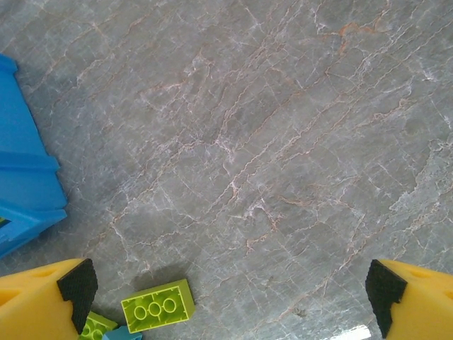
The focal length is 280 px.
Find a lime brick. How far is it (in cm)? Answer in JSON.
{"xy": [157, 304], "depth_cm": 25.9}
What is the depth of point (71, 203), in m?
0.310
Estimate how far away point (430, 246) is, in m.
0.228
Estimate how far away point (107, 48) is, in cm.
30.7
